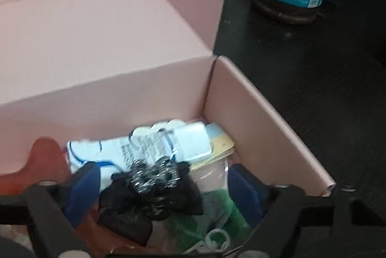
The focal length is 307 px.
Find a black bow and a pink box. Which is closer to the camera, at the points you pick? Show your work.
Black bow: pixel (151, 197), depth: about 14.4 cm
Pink box: pixel (266, 115), depth: about 16.7 cm
Depths: 14.4 < 16.7
Answer: black bow
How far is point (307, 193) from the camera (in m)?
0.142
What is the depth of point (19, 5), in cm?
21.8
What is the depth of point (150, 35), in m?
0.209
